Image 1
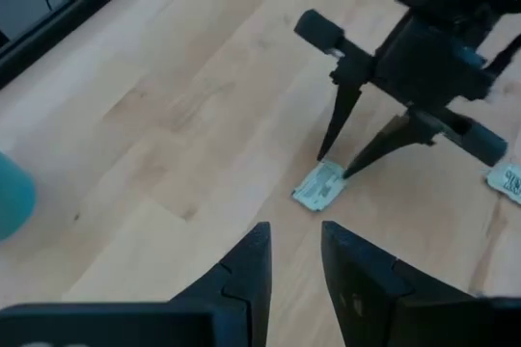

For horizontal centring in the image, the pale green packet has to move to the left.
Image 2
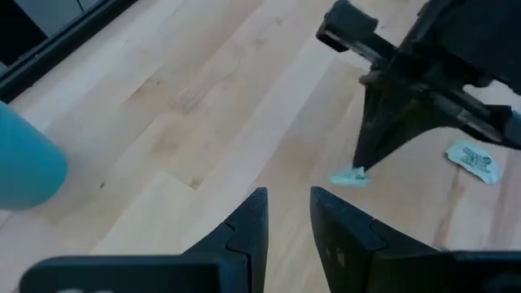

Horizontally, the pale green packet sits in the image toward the right.
